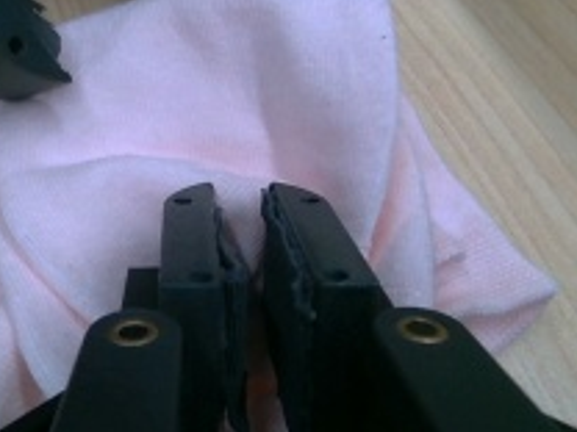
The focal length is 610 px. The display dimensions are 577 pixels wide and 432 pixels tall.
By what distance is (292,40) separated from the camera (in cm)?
9.7

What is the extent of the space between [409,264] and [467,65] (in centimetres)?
7.4

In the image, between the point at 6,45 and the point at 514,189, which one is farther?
the point at 514,189

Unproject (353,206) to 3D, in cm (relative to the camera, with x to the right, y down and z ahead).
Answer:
(1.0, -0.2, 9.8)

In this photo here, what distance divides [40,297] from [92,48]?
45mm

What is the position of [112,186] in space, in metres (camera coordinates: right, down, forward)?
(-0.028, -0.005, 0.092)

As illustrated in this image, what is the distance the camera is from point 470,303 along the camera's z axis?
0.109m

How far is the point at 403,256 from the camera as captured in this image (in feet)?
0.326

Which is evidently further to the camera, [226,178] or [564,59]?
[564,59]

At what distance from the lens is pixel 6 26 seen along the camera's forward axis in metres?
0.100

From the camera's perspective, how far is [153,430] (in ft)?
0.167

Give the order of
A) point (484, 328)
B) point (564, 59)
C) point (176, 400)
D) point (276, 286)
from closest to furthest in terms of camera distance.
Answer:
point (176, 400)
point (276, 286)
point (484, 328)
point (564, 59)

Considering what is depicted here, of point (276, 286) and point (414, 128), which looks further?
point (414, 128)

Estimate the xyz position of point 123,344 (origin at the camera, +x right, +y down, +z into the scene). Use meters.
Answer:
(-0.017, 0.013, 0.061)

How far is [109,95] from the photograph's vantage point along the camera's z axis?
9.9cm

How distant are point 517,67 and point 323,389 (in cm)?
11.1

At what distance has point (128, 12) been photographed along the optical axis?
10.3 cm

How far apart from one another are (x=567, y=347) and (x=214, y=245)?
8.5 centimetres

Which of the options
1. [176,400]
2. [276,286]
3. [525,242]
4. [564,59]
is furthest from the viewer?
[564,59]

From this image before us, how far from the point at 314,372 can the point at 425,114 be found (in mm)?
87

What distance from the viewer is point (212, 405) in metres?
0.071

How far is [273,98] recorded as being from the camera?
0.328ft
